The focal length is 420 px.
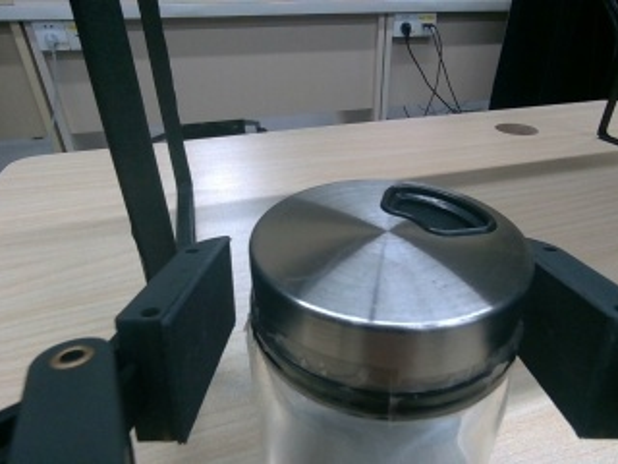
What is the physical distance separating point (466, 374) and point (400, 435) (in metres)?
0.015

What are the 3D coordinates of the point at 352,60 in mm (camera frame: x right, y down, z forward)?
(166, -646, 1577)

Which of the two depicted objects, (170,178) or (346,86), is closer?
(170,178)

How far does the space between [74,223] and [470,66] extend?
1766mm

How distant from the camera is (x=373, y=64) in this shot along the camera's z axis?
63.15 inches

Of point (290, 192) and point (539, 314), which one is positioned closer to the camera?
point (539, 314)

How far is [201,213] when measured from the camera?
0.290 meters

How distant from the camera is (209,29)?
1.415 m

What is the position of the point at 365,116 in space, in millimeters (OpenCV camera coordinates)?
(235, -469, 1703)

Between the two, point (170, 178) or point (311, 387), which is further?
point (170, 178)

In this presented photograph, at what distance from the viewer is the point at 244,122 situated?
1604 mm

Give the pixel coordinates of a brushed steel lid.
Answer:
[387,261]

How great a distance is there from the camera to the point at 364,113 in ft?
5.551

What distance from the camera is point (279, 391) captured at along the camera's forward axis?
7.7 cm

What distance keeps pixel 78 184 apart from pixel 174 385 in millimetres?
318

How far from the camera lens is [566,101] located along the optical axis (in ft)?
4.499

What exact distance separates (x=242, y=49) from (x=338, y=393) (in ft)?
5.126

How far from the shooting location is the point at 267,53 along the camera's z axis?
4.894ft
